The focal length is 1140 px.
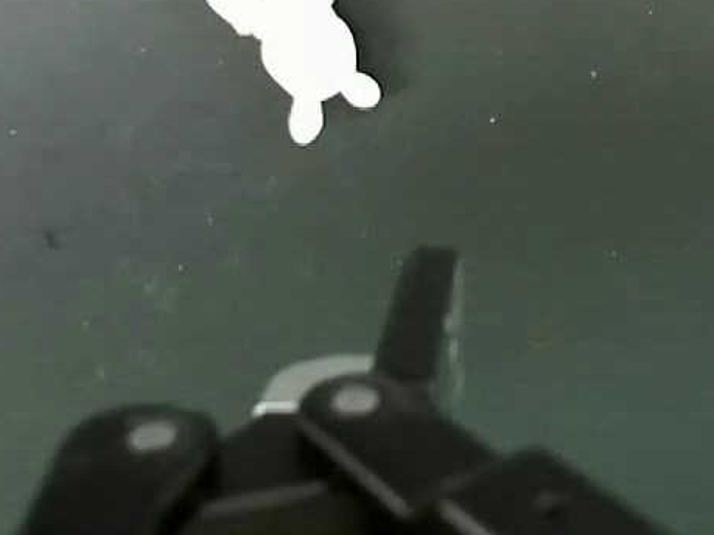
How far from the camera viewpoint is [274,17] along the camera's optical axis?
0.415 metres

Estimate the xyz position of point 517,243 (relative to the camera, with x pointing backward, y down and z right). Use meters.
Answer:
(-0.509, -0.011, 0.072)

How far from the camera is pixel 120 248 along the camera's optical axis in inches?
20.50

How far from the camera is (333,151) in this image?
1.586 feet

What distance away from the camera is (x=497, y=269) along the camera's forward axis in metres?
0.518

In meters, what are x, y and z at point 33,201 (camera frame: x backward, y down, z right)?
(-0.507, -0.029, -0.132)

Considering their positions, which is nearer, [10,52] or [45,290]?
[10,52]

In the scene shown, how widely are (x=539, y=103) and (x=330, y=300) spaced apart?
0.139 meters

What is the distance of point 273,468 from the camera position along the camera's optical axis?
0.118 m

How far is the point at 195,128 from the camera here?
48.0cm

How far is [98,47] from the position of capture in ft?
1.508

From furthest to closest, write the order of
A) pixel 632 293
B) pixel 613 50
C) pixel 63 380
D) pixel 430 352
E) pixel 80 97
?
pixel 63 380 > pixel 632 293 > pixel 80 97 > pixel 613 50 > pixel 430 352

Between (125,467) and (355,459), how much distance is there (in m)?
0.020

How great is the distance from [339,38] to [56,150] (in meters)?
0.134

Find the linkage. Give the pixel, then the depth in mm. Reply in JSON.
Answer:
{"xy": [397, 450], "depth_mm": 110}

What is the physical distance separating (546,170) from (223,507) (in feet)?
1.261

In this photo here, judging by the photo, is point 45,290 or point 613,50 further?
point 45,290

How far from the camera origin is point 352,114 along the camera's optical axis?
471 mm
